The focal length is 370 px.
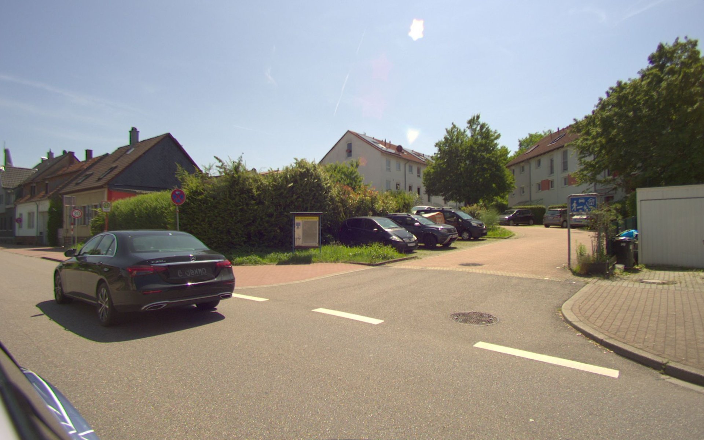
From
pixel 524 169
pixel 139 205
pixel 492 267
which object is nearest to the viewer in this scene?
pixel 492 267

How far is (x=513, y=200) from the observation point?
48635mm

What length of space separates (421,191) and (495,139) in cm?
1410

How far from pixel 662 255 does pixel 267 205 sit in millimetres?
13643

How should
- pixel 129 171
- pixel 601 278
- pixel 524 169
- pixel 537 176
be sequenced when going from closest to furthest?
pixel 601 278
pixel 129 171
pixel 537 176
pixel 524 169

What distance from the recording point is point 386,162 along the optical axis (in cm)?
4740

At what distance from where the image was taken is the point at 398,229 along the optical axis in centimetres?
1612

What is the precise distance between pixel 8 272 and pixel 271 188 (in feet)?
33.7

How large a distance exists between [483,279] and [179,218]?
463 inches

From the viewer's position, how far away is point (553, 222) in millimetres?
29936

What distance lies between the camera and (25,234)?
3980 cm

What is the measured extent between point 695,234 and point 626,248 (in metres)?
2.40

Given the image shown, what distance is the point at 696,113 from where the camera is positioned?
60.1 ft

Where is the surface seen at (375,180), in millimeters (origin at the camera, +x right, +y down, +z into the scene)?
(3613, -4674, 46035)

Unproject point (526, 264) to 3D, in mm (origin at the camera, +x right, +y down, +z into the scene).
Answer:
(5551, 1366, 11298)

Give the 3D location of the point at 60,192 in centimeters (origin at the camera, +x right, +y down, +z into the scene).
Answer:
(-2785, -251, 3560)

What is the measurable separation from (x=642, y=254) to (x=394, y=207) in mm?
11424

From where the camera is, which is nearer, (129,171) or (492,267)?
(492,267)

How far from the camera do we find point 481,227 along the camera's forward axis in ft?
69.1

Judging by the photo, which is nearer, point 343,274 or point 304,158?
point 343,274

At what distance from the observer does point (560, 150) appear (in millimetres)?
38847

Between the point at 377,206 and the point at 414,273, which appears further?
the point at 377,206

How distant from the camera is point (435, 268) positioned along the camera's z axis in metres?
11.0
